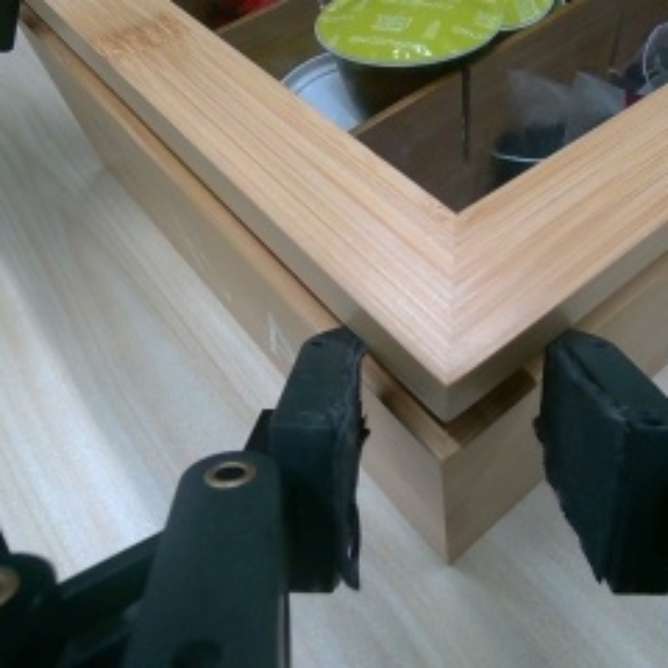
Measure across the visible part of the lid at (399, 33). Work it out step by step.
Real span ≈ 4.9 cm
Endpoints: (318, 33), (494, 33)
Apparent span = 494 - 318 = 176 px
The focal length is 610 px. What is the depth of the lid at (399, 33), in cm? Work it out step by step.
Depth = focal length * real span / apparent span = 610 * 4.9 / 176 = 17.0 cm
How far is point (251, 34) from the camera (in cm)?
19.1
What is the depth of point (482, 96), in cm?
17.4
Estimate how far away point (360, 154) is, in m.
0.109
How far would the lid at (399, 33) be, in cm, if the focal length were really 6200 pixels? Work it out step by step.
Depth = focal length * real span / apparent span = 6200 * 4.9 / 176 = 172.6 cm
